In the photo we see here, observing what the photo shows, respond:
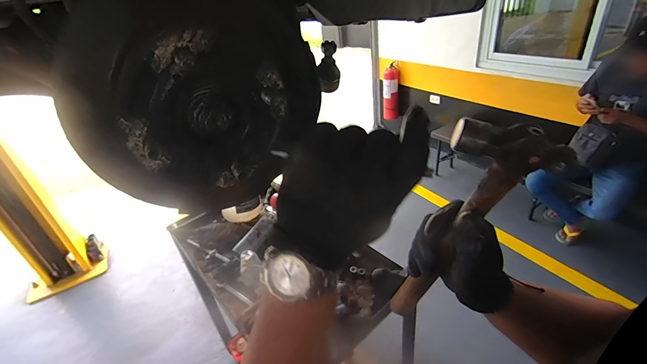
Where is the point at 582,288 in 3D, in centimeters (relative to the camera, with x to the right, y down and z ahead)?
(141.6, 58.4, 172.1)

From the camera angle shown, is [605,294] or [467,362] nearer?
[467,362]

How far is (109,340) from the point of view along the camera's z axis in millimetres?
1803

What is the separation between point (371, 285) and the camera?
907mm

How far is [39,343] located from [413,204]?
2.306 meters

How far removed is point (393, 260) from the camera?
3.150 ft

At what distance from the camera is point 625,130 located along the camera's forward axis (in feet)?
5.318

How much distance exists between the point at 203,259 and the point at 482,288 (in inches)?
37.89

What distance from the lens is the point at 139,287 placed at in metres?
2.116

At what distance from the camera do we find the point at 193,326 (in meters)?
1.778

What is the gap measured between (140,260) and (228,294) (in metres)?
1.760

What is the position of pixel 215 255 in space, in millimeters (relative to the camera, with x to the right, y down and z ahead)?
(-376, 254, 1092)

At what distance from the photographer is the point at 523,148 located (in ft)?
0.805

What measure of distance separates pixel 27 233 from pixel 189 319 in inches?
50.15

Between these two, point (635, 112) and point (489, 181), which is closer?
point (489, 181)

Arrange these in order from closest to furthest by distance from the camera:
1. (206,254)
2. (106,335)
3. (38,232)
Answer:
(206,254) → (106,335) → (38,232)

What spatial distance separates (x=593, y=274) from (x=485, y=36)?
1.682m

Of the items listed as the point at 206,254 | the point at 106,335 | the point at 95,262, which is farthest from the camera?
the point at 95,262

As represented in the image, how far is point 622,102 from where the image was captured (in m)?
1.591

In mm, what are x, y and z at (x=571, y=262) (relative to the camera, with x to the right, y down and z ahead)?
(1583, 513, 2004)

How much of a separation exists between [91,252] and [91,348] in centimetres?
76.4

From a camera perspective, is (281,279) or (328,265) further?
(328,265)

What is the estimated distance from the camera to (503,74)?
7.508ft
